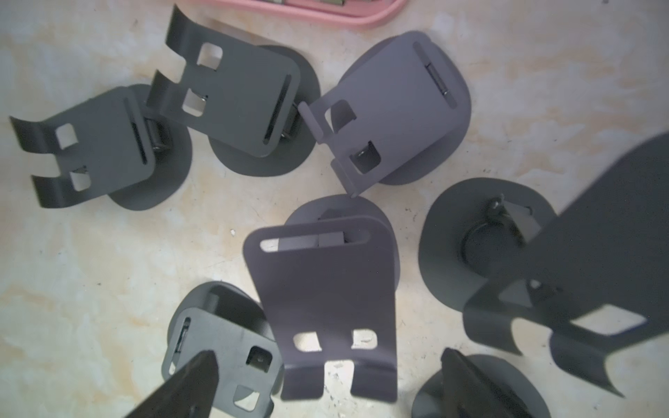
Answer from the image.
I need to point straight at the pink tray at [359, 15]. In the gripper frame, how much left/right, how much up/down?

You'd move 1.7 centimetres right and 13.1 centimetres up.

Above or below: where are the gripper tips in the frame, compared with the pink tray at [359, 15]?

In the frame, the gripper tips are below the pink tray at [359, 15].

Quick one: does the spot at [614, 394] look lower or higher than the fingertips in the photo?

The spot at [614, 394] is lower in the photo.

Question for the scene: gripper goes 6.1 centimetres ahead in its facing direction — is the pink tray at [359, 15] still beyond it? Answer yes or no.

yes

